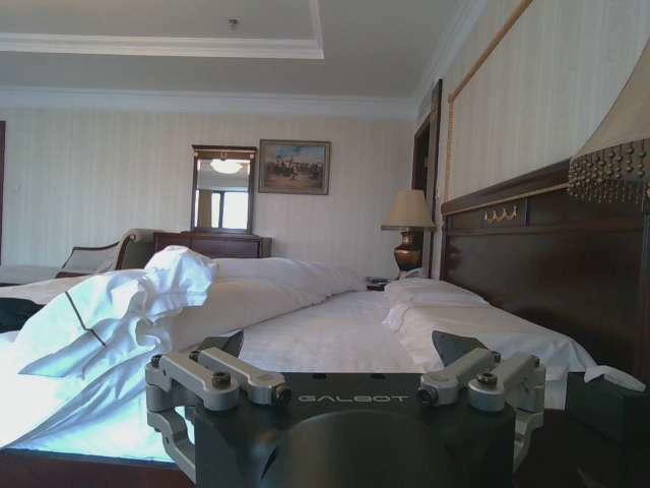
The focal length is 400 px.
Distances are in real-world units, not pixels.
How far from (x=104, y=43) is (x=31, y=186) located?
2103 mm

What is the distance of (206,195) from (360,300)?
9.453ft

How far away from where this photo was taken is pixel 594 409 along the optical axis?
0.673 meters

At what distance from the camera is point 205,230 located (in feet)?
14.644

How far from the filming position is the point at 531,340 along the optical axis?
986mm

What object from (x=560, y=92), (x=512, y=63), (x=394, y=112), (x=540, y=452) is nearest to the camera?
(x=540, y=452)

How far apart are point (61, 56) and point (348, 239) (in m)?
3.285

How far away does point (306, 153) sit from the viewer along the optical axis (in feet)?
14.543

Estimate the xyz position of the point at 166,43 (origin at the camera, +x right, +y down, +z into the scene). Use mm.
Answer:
(-1362, -1795, 3481)

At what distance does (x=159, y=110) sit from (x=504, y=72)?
12.557 ft

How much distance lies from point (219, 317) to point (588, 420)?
3.140ft

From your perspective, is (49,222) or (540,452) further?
(49,222)

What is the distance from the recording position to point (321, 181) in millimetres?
4433

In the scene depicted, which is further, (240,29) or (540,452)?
(240,29)

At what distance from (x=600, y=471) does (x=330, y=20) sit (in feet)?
9.990

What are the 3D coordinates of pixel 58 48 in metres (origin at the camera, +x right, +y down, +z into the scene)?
(-2.350, -1.779, 3.535)

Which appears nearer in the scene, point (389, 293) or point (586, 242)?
point (586, 242)

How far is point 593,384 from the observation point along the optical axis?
67.9 centimetres

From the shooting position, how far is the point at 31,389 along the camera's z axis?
2.816ft

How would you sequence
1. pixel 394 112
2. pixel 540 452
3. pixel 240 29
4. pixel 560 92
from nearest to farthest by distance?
1. pixel 540 452
2. pixel 560 92
3. pixel 240 29
4. pixel 394 112

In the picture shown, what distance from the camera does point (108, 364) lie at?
863mm

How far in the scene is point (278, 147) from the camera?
4446 mm

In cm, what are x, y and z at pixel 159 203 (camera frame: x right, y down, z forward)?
(-183.0, -48.8, 452.4)
